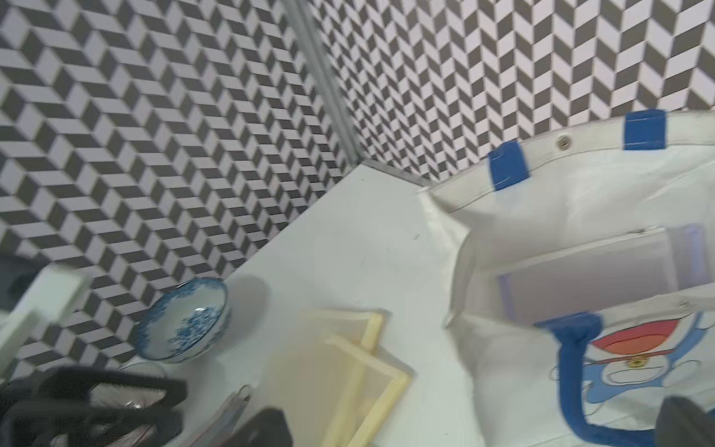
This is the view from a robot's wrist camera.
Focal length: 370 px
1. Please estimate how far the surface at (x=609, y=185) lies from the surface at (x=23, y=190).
Approx. 67.8 cm.
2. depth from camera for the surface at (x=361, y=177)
Approx. 78.1 cm.
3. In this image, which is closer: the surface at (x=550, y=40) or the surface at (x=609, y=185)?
The surface at (x=609, y=185).
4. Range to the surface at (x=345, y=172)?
Approx. 87.1 cm.
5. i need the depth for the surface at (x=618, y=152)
Approx. 30.6 cm.
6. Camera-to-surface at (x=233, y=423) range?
Approx. 49.3 cm.
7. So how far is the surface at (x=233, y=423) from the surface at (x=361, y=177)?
Approx. 44.8 cm.
